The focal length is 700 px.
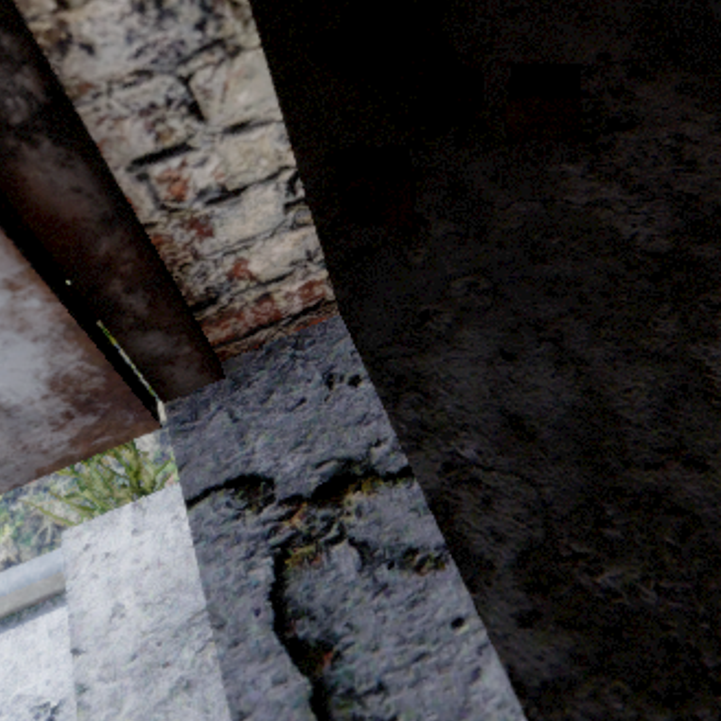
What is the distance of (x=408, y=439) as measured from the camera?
992 mm

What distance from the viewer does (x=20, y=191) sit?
2.28 feet

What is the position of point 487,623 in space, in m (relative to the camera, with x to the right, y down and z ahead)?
(0.14, 0.29, 0.87)

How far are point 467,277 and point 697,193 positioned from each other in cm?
41

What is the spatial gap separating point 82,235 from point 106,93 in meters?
0.17

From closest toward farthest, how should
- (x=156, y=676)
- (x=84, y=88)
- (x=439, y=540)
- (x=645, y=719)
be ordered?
1. (x=84, y=88)
2. (x=645, y=719)
3. (x=439, y=540)
4. (x=156, y=676)

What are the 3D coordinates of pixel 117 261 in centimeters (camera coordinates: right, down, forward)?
(-29, -12, 82)

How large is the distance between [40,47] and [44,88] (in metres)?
0.04

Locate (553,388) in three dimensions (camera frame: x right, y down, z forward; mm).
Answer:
(267, 31, 998)

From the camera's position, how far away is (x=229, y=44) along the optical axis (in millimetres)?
676

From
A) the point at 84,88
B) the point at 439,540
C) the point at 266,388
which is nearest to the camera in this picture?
the point at 84,88

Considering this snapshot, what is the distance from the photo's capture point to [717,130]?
3.93 feet

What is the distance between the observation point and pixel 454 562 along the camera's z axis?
90 centimetres

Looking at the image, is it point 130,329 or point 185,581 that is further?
point 185,581

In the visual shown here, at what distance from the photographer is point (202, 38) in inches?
26.0

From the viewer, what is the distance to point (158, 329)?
3.09ft

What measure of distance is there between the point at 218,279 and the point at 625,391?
22.7 inches

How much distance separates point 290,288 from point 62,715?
1.01 meters

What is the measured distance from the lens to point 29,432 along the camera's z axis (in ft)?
3.12

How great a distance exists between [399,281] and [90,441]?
1.70ft

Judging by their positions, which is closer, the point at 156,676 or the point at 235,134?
the point at 235,134

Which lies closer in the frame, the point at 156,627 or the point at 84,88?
the point at 84,88

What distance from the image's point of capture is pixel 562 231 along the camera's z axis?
113cm
